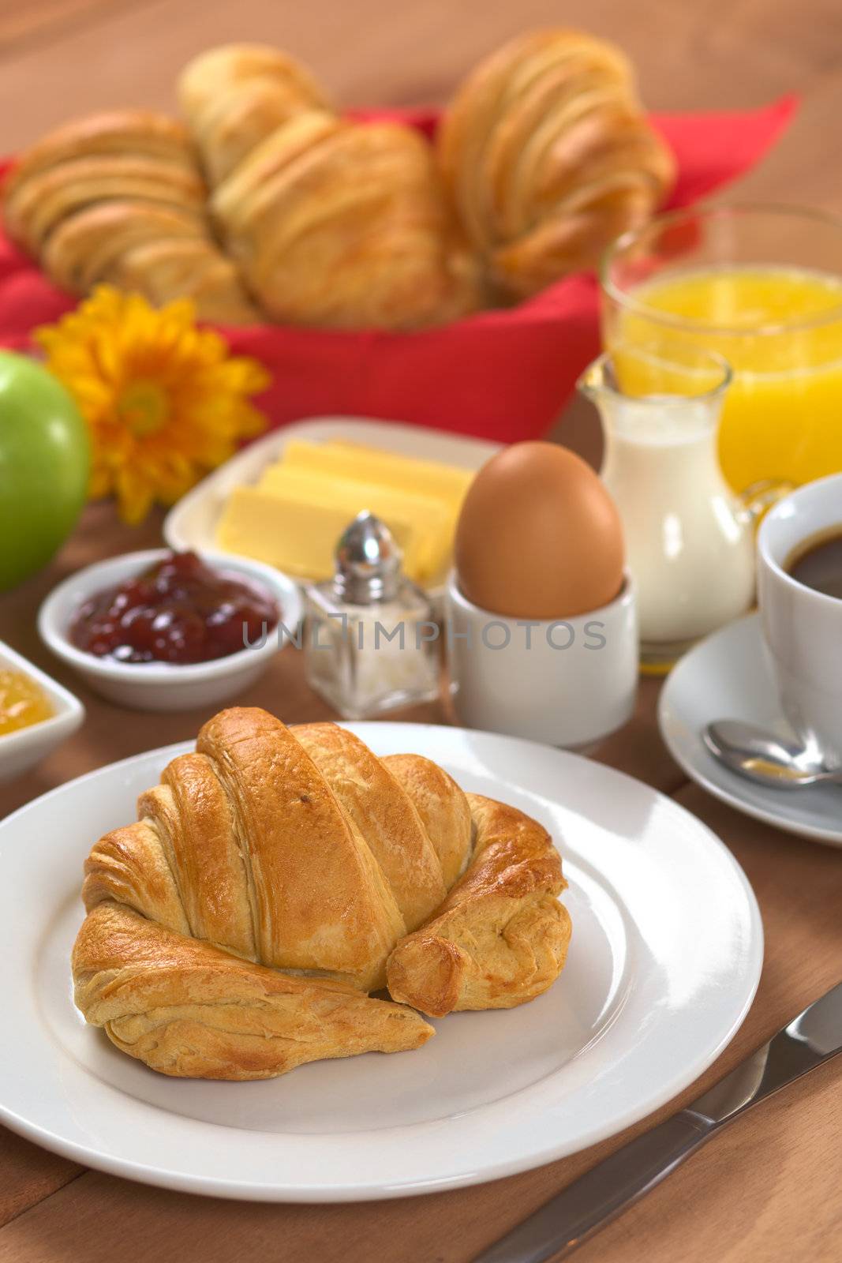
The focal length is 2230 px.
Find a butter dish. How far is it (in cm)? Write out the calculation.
Position in the image: (274, 445)
Endpoints: (168, 513), (496, 445)
Apparent size = √((496 − 168)² + (513 − 445)²) = 335 px
Real size ≈ 10.6 cm
Distance = focal length × real size / apparent size = 2230 × 10.6 / 335 = 70.6 cm
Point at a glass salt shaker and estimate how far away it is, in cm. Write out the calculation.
Position in the image: (370, 628)
Endpoints: (362, 515), (375, 713)
Apparent size = √((375 − 362)² + (713 − 515)²) = 198 px
Real size ≈ 5.5 cm
Distance = focal length × real size / apparent size = 2230 × 5.5 / 198 = 61.9 cm
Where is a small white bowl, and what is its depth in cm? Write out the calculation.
Position in the image: (166, 675)
Endpoints: (43, 637), (293, 635)
Apparent size = √((293 − 43)² + (637 − 635)²) = 250 px
Real size ≈ 6.8 cm
Distance = focal length × real size / apparent size = 2230 × 6.8 / 250 = 60.7 cm
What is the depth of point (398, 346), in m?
0.735
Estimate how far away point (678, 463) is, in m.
0.606
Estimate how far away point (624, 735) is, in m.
0.600
